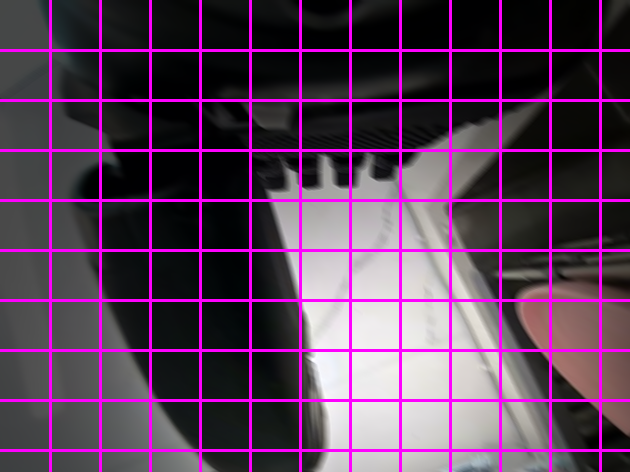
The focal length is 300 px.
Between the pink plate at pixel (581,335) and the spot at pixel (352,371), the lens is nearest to the pink plate at pixel (581,335).
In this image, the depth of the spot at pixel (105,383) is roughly five hundred forty-four millimetres.
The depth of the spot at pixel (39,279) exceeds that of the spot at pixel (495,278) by three hundred three millimetres.
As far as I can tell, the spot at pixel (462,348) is four hundred sixty-seven millimetres from the camera.
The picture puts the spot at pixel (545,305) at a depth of two hundred sixteen millimetres.
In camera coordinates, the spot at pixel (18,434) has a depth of five hundred seventy millimetres.
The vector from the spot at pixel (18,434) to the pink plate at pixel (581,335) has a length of nine hundred twenty-seven millimetres.
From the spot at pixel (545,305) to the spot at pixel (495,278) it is eighty-seven millimetres.
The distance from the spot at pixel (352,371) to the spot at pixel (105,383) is four hundred fifty-three millimetres.
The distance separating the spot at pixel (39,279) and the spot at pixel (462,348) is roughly eight hundred fourteen millimetres.
